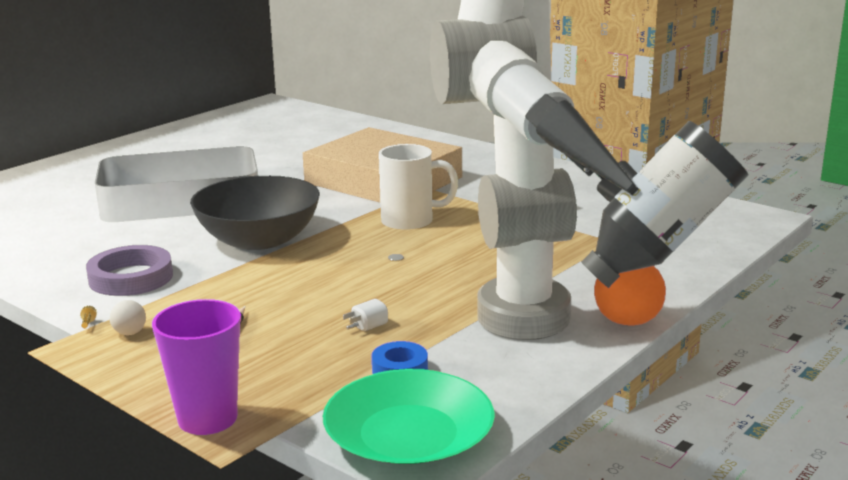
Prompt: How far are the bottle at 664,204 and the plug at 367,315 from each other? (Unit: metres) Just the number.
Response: 0.47

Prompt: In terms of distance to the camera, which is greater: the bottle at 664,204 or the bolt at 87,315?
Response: bolt

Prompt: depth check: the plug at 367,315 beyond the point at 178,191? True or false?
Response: False

